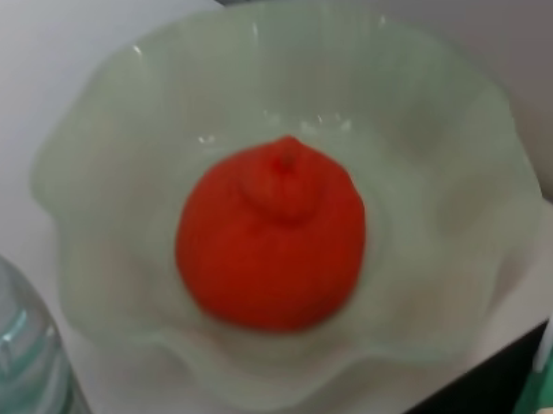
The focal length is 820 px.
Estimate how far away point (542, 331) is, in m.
0.260
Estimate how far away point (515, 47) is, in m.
0.404
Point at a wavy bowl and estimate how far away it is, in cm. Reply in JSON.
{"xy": [122, 138], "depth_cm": 38.7}
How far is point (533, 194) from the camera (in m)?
0.368
